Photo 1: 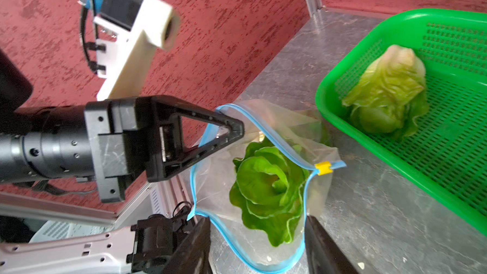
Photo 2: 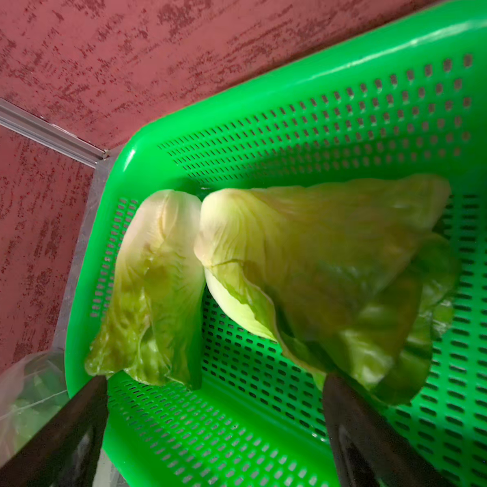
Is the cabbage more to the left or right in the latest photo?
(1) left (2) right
(1) left

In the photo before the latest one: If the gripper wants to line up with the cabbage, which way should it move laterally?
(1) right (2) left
(1) right

